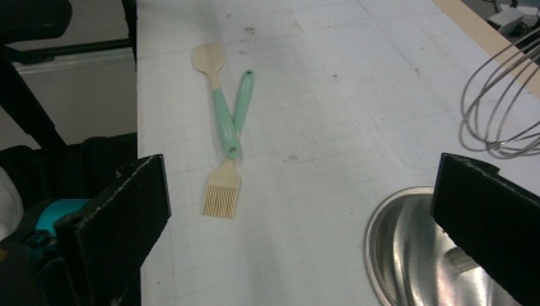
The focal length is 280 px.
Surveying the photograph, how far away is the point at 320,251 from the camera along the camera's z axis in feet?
0.82

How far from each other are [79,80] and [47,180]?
1.08 metres

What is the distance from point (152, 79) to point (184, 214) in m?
0.20

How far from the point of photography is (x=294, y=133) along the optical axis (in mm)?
322

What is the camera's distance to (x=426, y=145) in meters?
0.32

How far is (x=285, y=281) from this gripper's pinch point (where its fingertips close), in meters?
0.16

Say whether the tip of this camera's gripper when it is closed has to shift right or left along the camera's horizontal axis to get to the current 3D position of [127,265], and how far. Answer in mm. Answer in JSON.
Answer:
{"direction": "left", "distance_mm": 45}

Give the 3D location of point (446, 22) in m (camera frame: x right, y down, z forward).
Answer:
(0.292, -0.216, 0.456)

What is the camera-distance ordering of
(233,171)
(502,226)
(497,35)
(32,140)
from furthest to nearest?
1. (32,140)
2. (497,35)
3. (233,171)
4. (502,226)

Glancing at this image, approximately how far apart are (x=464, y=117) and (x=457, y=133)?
0.097 ft

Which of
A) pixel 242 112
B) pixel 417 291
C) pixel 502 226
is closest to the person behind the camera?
pixel 502 226

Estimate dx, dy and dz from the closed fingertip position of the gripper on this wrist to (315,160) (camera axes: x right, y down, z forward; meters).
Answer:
(0.040, 0.002, 0.190)

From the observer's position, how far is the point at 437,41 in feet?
1.40

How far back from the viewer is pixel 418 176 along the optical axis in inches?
11.57

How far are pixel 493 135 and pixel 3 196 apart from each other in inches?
24.31

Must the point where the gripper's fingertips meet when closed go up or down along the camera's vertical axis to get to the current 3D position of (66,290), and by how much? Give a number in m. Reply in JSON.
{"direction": "down", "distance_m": 0.020}

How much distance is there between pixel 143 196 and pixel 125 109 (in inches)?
48.82

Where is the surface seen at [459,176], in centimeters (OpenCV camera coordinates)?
(5.6, 0.7, 8.1)

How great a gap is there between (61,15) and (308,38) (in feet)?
1.20

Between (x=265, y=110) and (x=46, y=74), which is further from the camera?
(x=46, y=74)

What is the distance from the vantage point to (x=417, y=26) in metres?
0.45

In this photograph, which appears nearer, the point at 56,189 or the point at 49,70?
the point at 56,189

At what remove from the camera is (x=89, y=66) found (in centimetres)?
129.3

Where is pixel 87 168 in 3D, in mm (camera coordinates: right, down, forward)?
(-280, 26, 420)

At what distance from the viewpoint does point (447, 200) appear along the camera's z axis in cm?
8.6

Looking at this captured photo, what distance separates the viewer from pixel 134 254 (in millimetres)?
72

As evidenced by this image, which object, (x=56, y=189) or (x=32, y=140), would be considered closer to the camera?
(x=56, y=189)
